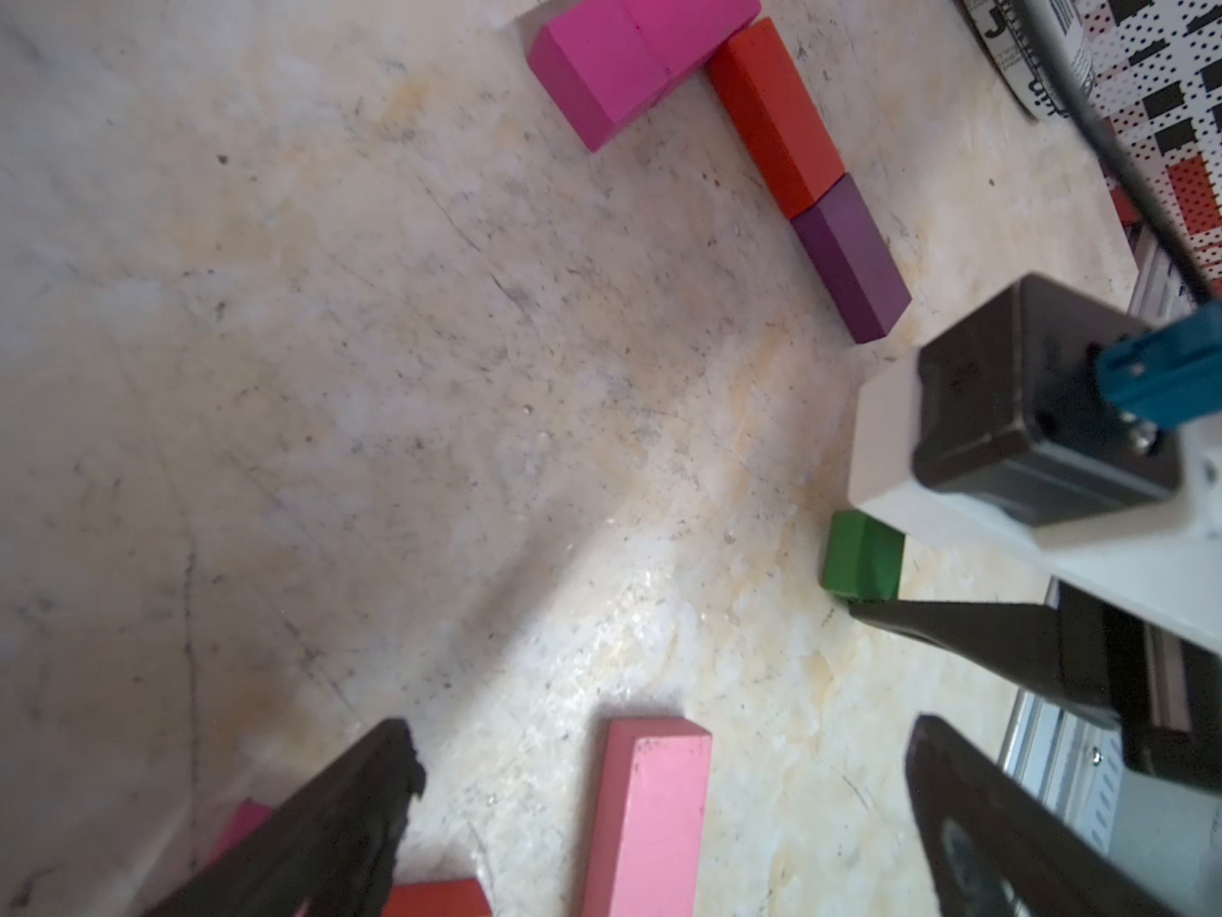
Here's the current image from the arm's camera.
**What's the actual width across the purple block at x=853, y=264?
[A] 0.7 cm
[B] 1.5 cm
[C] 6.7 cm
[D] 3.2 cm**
[D] 3.2 cm

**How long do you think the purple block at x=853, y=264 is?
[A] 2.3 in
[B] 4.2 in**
[A] 2.3 in

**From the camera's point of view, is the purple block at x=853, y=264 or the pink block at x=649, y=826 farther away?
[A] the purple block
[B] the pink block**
[A] the purple block

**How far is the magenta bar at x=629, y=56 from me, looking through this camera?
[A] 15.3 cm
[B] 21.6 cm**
[A] 15.3 cm

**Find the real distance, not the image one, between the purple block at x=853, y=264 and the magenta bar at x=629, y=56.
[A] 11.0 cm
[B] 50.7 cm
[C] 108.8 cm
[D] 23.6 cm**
[A] 11.0 cm

